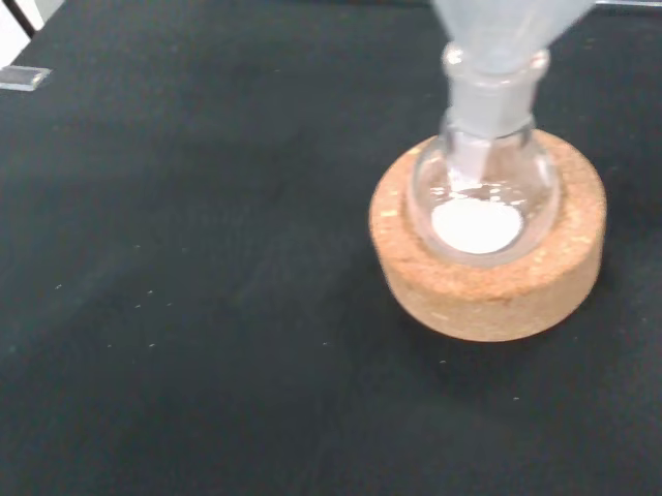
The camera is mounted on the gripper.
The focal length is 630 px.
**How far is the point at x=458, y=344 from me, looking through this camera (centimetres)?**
22.3cm, roughly.

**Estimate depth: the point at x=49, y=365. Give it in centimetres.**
Roughly 26.2cm from the viewpoint.

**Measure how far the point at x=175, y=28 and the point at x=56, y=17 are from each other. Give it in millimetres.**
Looks like 108mm.

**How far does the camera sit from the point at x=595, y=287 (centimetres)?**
Maybe 22.4cm.

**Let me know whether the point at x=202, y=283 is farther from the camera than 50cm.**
nope

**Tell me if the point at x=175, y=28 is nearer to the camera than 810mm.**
yep

